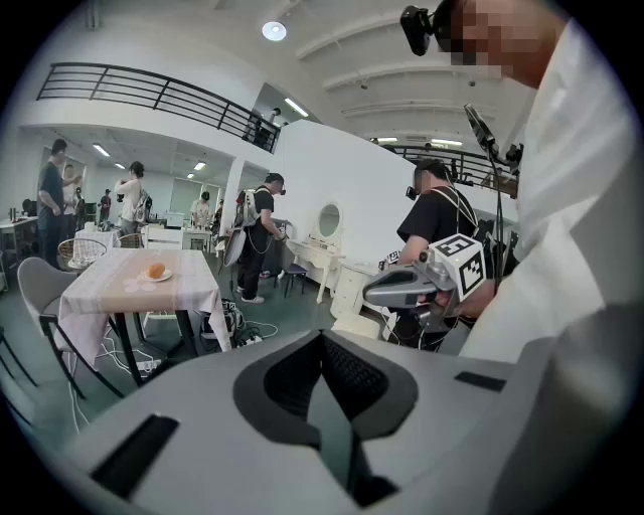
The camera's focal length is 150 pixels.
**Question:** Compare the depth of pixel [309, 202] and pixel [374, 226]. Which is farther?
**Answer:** Pixel [309, 202]

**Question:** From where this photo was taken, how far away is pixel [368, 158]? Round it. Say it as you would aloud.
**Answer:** Two hundred twenty-seven centimetres

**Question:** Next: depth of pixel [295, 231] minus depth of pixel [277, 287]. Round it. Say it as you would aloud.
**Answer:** Sixty-four centimetres

